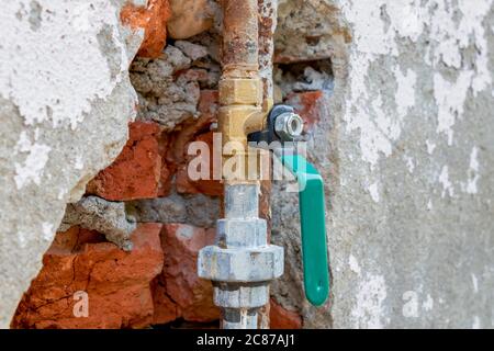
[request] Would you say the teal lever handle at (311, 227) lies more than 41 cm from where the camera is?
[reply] yes
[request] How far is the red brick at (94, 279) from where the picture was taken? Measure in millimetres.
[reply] I'd say 622 mm.
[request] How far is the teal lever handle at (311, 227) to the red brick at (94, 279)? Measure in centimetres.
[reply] Just about 14.5 cm.
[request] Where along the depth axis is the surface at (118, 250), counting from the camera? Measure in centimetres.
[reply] I'd estimate 62.7 cm.
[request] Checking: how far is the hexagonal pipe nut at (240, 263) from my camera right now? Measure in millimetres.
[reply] 570 mm, roughly.
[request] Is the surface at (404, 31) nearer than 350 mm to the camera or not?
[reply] no
